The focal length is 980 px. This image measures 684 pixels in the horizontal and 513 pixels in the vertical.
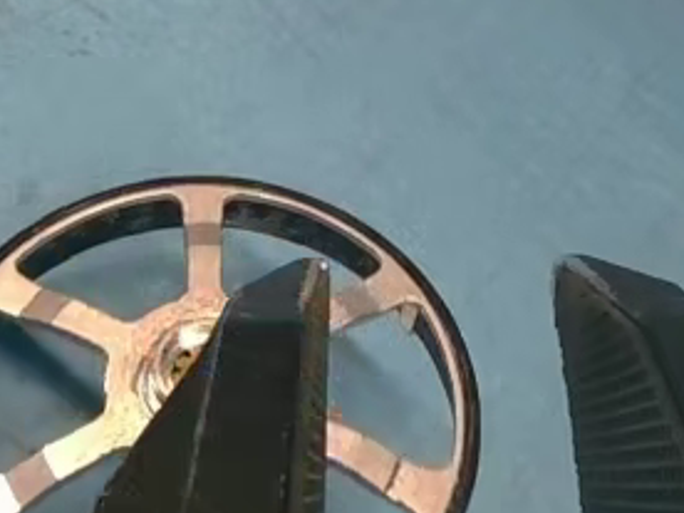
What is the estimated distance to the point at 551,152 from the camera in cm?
26.9

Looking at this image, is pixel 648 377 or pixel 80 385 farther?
pixel 80 385

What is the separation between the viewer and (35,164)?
193 millimetres

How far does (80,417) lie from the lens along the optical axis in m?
0.17

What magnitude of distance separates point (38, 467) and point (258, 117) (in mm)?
106

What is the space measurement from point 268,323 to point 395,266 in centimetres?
8.6

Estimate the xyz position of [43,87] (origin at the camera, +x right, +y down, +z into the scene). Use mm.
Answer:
(-63, -36, 204)

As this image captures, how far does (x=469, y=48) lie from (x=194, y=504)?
0.23 metres

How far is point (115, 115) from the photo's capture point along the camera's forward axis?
0.685 feet

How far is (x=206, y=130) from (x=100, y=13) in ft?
0.13

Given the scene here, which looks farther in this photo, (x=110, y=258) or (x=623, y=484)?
(x=110, y=258)

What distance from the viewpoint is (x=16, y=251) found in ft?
0.54

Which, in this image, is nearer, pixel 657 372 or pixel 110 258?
pixel 657 372

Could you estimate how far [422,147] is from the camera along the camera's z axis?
247 millimetres

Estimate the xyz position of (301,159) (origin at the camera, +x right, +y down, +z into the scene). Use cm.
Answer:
(-0.9, -2.2, 22.6)

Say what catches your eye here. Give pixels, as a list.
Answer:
- rotor (48, 437)

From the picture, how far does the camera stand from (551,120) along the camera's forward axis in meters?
0.28

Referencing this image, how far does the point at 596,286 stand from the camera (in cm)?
9.0
